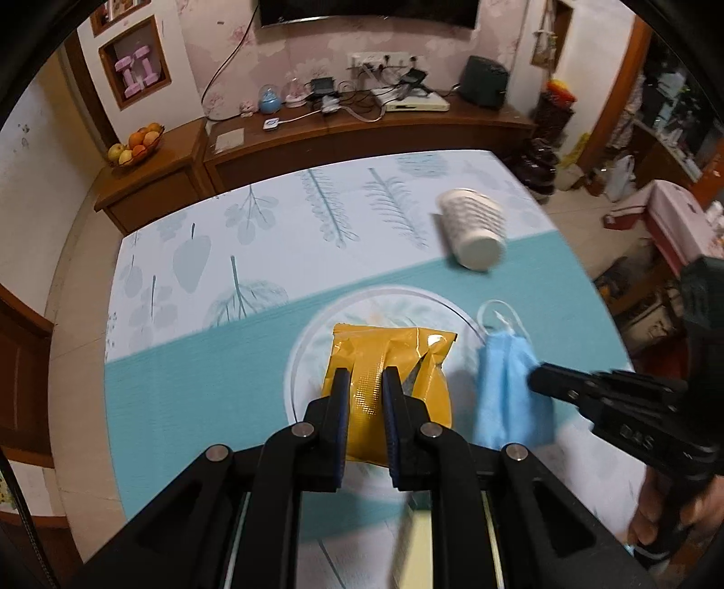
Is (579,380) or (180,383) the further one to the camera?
(180,383)

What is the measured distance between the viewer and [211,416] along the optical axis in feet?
0.723

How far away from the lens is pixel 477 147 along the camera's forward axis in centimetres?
123.5

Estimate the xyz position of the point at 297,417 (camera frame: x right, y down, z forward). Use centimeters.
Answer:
(-5.6, 9.6, 22.5)

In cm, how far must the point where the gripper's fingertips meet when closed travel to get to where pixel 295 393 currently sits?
12.7

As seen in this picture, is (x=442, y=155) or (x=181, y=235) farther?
(x=442, y=155)

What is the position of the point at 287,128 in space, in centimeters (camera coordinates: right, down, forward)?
(-30.5, -73.2, 95.3)

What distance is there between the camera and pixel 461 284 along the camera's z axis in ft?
0.939

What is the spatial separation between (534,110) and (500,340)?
2006 mm

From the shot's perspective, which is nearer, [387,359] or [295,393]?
[387,359]

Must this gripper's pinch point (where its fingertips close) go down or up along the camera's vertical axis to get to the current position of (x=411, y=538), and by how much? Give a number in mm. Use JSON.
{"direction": "down", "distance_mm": 139}

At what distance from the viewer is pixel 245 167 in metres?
0.983

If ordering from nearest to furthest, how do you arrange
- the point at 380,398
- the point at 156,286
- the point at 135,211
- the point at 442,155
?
the point at 380,398
the point at 156,286
the point at 442,155
the point at 135,211

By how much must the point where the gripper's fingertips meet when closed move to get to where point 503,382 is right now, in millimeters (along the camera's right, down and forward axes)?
(98, 17, 40)

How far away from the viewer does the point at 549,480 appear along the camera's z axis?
0.049m

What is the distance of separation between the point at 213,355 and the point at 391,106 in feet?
4.058

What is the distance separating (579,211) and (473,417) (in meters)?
1.874

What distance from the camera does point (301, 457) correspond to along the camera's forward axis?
0.067 meters

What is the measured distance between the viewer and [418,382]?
123 mm

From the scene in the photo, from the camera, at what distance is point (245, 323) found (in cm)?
26.4

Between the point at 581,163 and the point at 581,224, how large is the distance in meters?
0.523

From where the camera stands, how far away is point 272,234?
0.315 metres

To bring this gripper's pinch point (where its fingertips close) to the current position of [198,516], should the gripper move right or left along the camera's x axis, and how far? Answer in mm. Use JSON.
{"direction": "left", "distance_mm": 36}

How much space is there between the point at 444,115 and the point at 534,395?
4.402 ft

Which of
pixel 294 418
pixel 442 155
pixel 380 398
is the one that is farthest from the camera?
pixel 442 155

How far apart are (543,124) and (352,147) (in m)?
1.249

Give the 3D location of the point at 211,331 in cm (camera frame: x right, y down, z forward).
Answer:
(-15.4, 2.6, 25.8)
